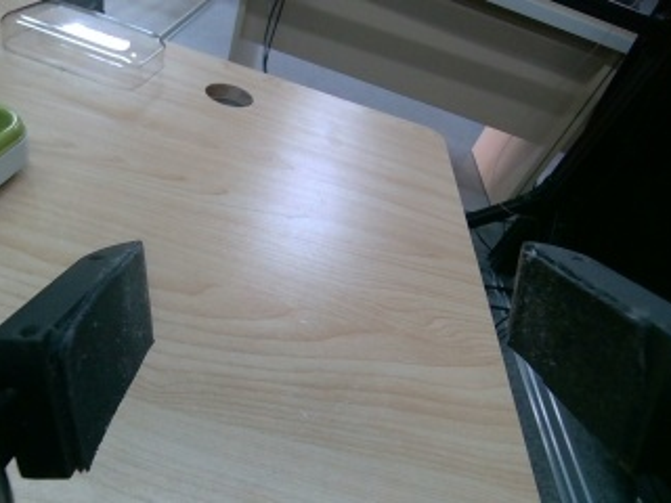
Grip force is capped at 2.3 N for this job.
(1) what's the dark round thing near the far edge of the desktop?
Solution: It's a round hole cut through the desktop, probably for cables.
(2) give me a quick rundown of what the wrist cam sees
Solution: A light wood-grain desk fills most of the view, with the two dark gripper fingers open on either side. The middle of the desk is empty, with a see-through item at the top left and part of a green and white object at the left edge. Past the desk there are some dark cables, a pale panel and a large black area on the right.
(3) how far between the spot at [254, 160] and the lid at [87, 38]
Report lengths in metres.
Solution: 0.202 metres
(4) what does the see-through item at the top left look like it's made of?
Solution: It looks like clear plastic.
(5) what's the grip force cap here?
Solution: The grip force cap is 2.3 N.
